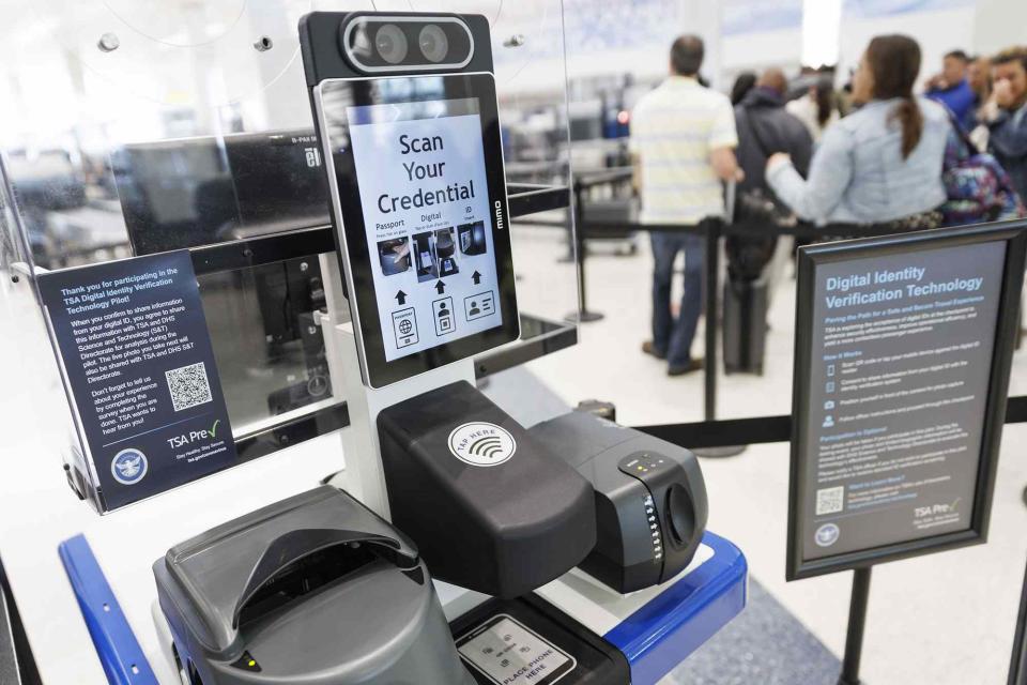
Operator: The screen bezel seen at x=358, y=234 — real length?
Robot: Estimated 0.249 metres.
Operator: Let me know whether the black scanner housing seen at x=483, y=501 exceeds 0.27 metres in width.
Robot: nope
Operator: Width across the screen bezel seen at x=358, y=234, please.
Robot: It's about 0.145 metres across.
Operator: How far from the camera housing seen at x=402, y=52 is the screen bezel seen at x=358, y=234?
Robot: It's about 0.155 metres.
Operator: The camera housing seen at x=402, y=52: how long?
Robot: About 0.154 metres, I think.
